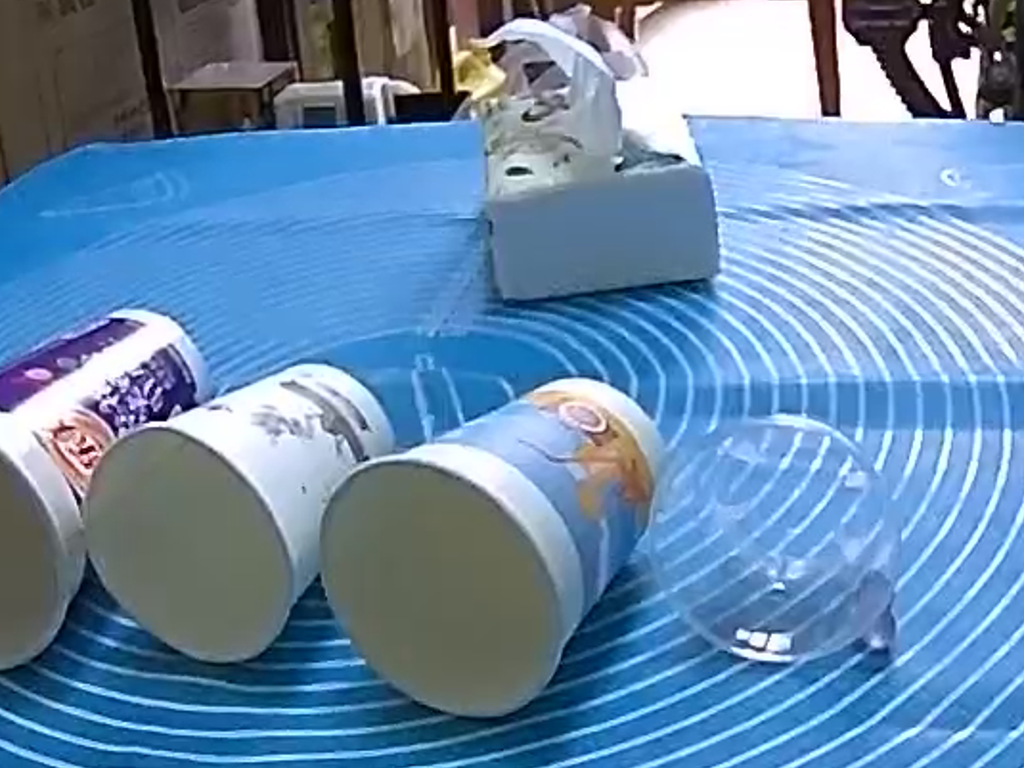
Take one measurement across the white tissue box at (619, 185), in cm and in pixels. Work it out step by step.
Physical span ~ 9.0 cm
Opposite edges: (486, 201), (707, 175)
Apparent span = sqrt((707 - 486)**2 + (201 - 175)**2) = 223 px
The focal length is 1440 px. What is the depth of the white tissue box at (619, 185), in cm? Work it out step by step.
Distance from the camera = focal length * physical span / apparent span = 1440 * 9.0 / 223 = 58.1 cm
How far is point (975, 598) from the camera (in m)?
0.403
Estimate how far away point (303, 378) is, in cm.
41.6
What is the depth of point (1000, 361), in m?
0.527
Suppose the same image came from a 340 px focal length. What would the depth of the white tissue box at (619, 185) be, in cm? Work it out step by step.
Distance from the camera = focal length * physical span / apparent span = 340 * 9.0 / 223 = 13.7 cm
